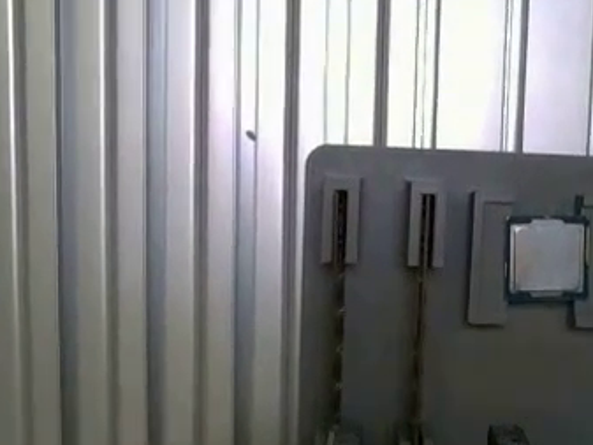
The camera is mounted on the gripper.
Locate any ram with one point.
(419, 352)
